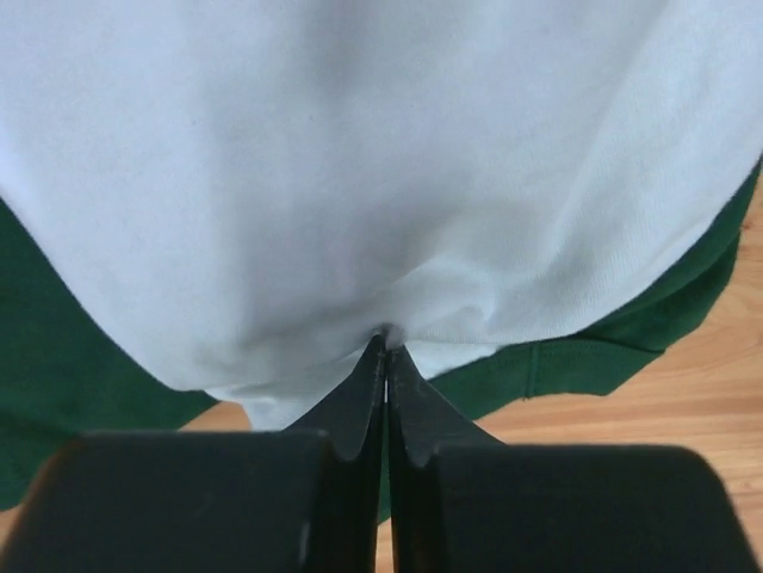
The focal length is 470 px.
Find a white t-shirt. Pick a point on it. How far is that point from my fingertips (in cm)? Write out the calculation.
Where the fingertips would meet: pixel (386, 354), depth ≈ 14.9 cm
White t-shirt: pixel (255, 184), depth ≈ 11.5 cm
Forward = object depth - fingertip depth = 11.5 - 14.9 = -3.4 cm
Right of the fingertips ≈ -3.2 cm
Down from the fingertips ≈ -4.6 cm
Total distance = sqrt(forward^2 + right^2 + down^2) = sqrt((-3.4)^2 + (-3.2)^2 + (-4.6)^2) = 6.6 cm
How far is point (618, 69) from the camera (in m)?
0.108
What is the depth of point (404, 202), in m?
0.121
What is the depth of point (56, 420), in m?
0.160
